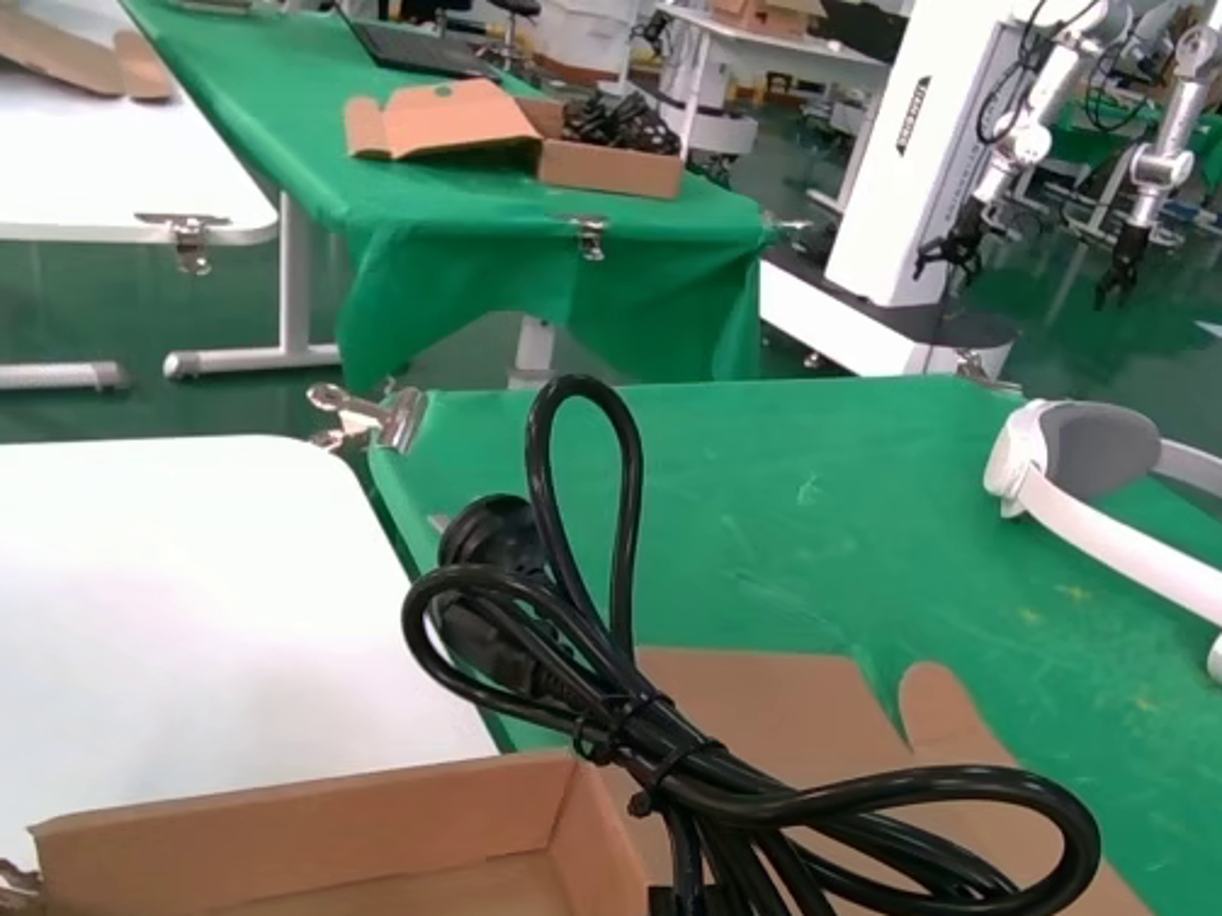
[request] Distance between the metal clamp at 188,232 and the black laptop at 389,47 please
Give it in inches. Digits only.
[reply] 38.7
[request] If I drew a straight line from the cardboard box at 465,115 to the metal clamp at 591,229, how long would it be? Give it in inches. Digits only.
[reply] 10.1
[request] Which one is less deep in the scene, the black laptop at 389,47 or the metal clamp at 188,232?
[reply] metal clamp
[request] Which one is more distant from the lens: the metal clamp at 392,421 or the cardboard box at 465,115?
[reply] cardboard box
